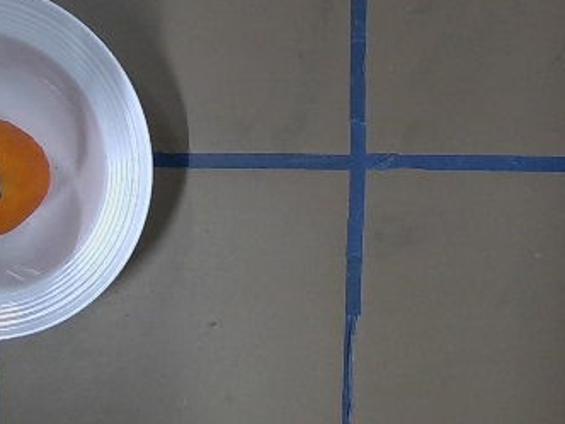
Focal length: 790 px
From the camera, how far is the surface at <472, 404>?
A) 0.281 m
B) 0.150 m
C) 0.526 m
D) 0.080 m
C)
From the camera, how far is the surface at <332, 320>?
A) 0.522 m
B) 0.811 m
A)
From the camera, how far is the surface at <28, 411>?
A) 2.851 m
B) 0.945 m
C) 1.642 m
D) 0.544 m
D)
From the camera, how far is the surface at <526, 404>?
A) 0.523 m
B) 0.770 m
A)
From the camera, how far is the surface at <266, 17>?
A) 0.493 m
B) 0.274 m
A)
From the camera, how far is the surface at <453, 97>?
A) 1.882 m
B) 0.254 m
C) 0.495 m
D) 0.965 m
C)
